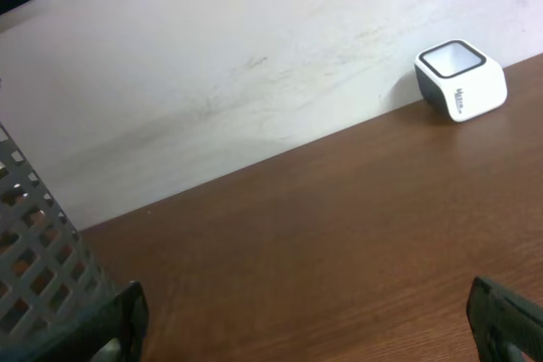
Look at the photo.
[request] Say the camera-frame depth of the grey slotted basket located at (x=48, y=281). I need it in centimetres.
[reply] About 28.6 cm.
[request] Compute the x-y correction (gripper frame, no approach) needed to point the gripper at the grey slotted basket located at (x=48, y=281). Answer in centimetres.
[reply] Left 23.1 cm; down 13.2 cm.
